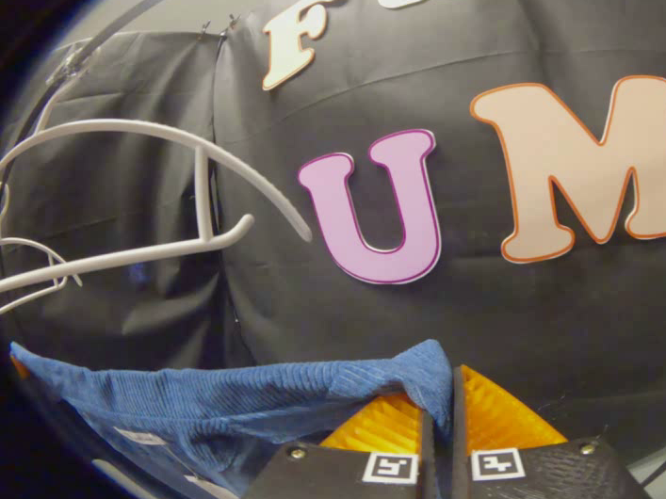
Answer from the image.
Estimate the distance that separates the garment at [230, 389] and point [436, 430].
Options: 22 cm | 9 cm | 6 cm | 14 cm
9 cm
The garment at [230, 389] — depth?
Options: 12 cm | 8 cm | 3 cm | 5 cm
12 cm
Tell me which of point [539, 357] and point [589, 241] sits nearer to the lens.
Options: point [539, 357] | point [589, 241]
point [589, 241]
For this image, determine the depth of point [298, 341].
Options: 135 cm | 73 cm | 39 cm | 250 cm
73 cm
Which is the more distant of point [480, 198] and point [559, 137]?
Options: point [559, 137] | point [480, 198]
point [480, 198]
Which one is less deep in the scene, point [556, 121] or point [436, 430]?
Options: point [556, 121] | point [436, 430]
point [436, 430]
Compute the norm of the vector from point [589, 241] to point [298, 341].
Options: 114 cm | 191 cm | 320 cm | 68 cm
68 cm
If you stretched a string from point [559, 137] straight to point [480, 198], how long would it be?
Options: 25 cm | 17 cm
17 cm
